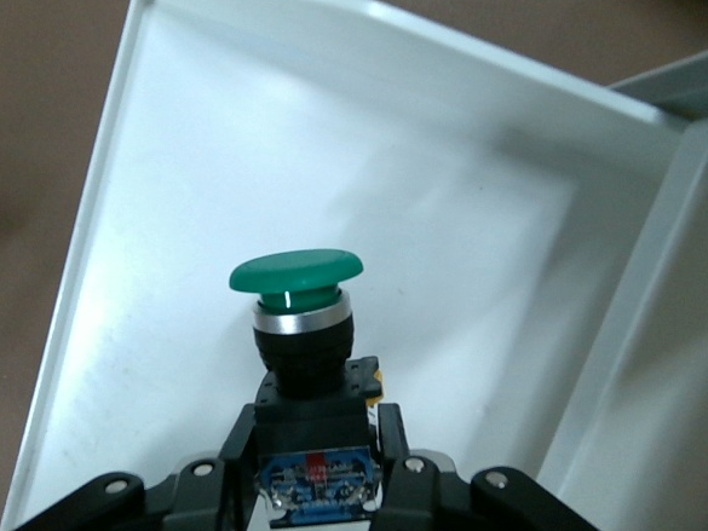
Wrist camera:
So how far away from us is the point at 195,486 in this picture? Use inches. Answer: 4.3
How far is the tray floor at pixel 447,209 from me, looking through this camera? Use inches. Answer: 8.0
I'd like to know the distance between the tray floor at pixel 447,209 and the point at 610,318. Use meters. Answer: 0.078
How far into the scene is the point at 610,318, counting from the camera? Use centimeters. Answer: 18.2
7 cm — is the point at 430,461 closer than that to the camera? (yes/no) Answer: No.
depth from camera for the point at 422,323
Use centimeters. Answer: 21.0
